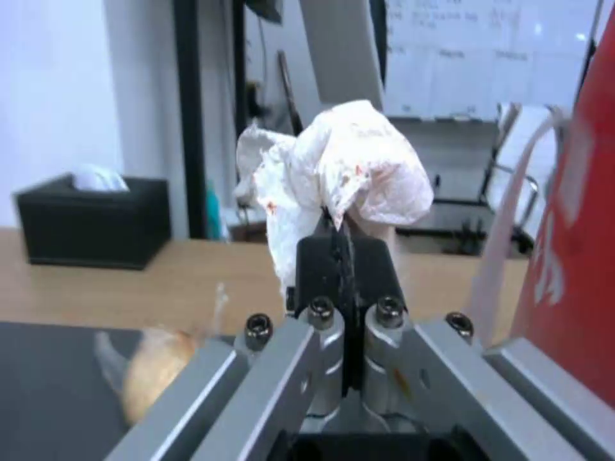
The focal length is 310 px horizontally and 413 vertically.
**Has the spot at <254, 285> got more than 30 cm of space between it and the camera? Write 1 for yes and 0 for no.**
1

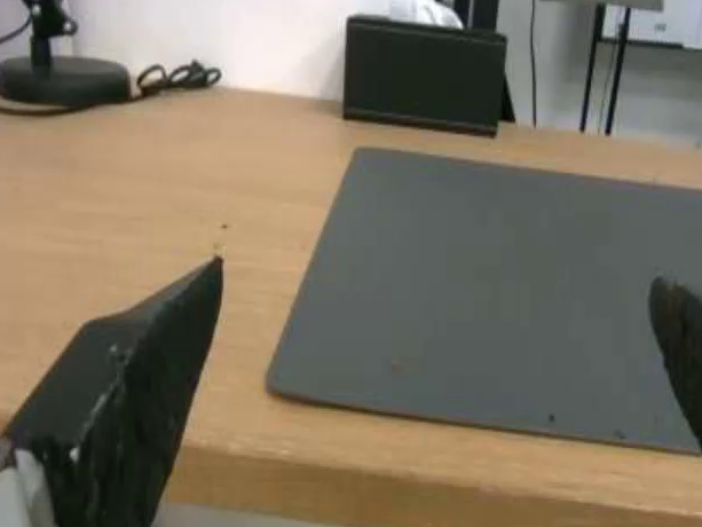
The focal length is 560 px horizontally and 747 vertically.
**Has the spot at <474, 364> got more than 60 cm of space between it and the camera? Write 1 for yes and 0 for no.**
0

